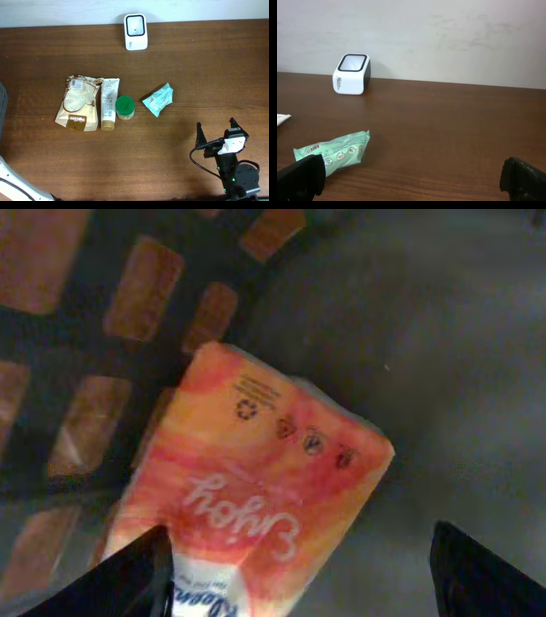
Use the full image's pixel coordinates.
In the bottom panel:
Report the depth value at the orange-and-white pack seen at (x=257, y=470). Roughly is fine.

9 centimetres.

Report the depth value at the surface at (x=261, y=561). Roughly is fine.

9 centimetres.

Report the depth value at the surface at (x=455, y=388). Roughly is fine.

10 centimetres.

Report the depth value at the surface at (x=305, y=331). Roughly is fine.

12 centimetres.

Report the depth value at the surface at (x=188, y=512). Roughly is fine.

9 centimetres.

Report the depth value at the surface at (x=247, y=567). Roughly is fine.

9 centimetres.

